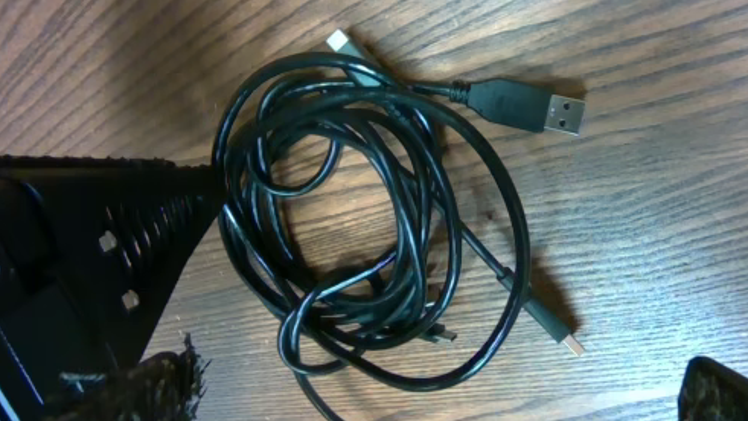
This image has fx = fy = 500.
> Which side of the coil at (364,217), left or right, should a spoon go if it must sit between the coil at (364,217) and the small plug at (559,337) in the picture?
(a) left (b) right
(b)
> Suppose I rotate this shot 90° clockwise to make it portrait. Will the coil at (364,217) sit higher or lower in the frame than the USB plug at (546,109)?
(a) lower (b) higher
(b)
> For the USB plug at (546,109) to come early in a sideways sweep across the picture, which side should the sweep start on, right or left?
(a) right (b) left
(a)
